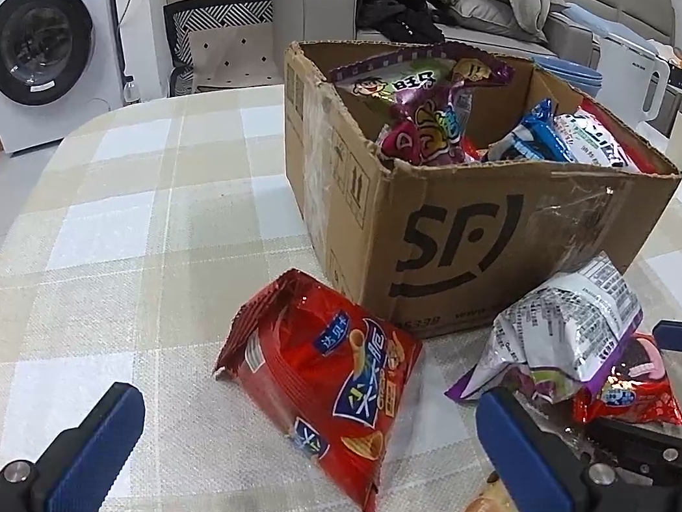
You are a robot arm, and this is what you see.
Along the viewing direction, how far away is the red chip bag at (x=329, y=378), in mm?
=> 172 mm.
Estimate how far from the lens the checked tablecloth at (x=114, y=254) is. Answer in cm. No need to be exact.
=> 32 cm.
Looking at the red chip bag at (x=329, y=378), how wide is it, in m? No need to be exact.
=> 0.10 m.
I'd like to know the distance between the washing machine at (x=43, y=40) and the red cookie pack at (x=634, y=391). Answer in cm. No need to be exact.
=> 250 cm.
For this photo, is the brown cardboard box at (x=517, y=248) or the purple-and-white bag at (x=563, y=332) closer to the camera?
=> The purple-and-white bag.
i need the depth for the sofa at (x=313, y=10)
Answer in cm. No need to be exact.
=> 151 cm.
